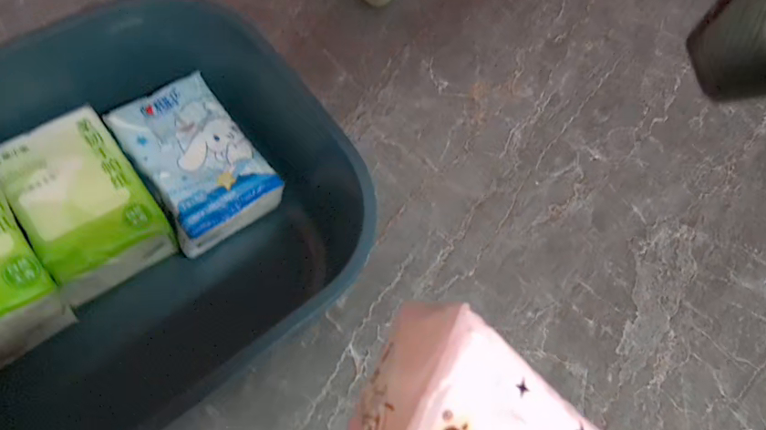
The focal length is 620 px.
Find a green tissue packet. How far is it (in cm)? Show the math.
Pixel: (91, 214)
Edges: (39, 126), (126, 279)
Span in the image = √((126 − 39)² + (279 − 126)²) = 176 px
True span ≈ 7.7 cm
Distance = focal length × true span / span in the image = 620 × 7.7 / 176 = 27.1 cm
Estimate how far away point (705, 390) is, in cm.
32.0
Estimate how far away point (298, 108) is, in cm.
28.0
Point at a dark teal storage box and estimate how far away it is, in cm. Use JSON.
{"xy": [158, 343], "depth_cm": 27.5}
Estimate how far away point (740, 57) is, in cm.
13.2
